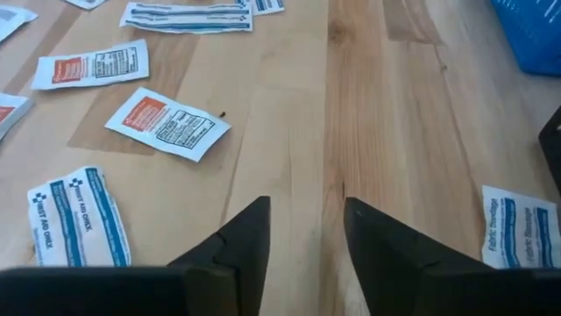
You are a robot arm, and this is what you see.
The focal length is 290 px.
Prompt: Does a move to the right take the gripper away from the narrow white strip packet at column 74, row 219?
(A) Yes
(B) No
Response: (A)

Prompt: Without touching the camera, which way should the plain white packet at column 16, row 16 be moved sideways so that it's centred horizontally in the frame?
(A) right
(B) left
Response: (A)

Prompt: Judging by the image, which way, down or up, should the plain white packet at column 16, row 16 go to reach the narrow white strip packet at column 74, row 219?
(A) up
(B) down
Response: (B)

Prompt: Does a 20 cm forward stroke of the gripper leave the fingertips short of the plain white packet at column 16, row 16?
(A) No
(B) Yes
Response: (A)

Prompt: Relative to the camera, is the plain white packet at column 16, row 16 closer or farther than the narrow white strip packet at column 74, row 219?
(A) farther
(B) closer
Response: (A)

